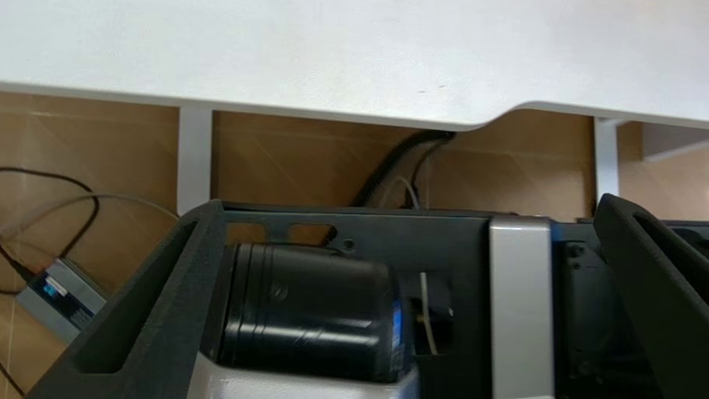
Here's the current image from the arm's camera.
- What is the distance between the camera and the spot at (551, 155)? [cm]
- about 100.1 cm
- Which sits further from the lens, the spot at (539, 137) or the spot at (656, 76)?
- the spot at (539, 137)
- How far back from the lens is the spot at (528, 44)? [cm]
- about 39.7 cm
- Q: distance between the spot at (539, 137) and the spot at (528, 44)? [cm]
- about 64.6 cm
- Is the gap between the camera and the spot at (162, 123) smaller than 160 cm? Write 1 for yes and 0 for no.
- 1
- So how far away from us is the spot at (446, 223) in this picture? [cm]
- about 37.0 cm
